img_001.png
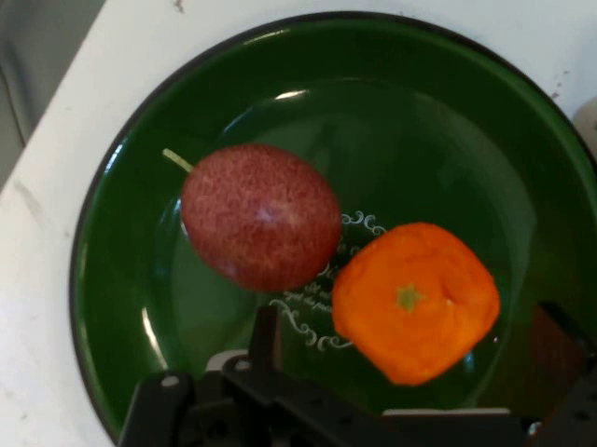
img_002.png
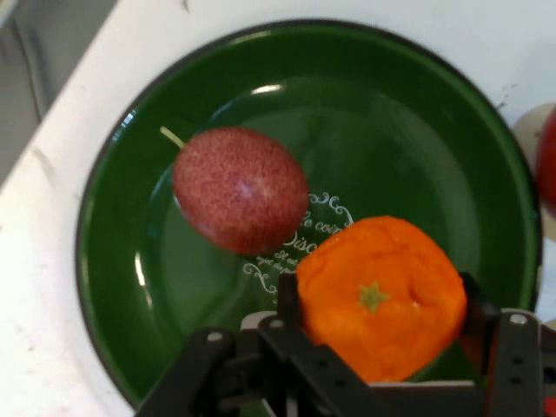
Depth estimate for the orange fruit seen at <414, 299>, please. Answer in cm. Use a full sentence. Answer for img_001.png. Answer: Looking through the camera, the orange fruit seen at <414, 299> is about 20.3cm away.
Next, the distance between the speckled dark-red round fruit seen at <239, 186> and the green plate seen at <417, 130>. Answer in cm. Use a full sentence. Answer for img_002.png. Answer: As the crow flies, the speckled dark-red round fruit seen at <239, 186> to the green plate seen at <417, 130> is 10.3cm.
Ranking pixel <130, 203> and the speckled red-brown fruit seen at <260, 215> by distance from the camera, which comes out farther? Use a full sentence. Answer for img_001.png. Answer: Comparing pixel <130, 203> with the speckled red-brown fruit seen at <260, 215>, the object at greater depth is pixel <130, 203>.
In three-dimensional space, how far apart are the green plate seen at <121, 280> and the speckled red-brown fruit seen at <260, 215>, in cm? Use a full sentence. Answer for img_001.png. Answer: The Euclidean distance from the green plate seen at <121, 280> to the speckled red-brown fruit seen at <260, 215> measures 8.7cm.
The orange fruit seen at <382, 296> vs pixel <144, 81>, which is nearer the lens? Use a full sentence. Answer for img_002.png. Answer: Measured from the camera, the closer of the orange fruit seen at <382, 296> and pixel <144, 81> is the orange fruit seen at <382, 296>.
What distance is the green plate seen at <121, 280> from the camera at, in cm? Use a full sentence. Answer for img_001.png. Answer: The green plate seen at <121, 280> sits 25.4cm from the camera.
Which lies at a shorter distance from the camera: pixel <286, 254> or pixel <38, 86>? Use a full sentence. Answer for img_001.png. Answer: In the comparison between pixel <286, 254> and pixel <38, 86>, the closer to the camera is pixel <286, 254>.
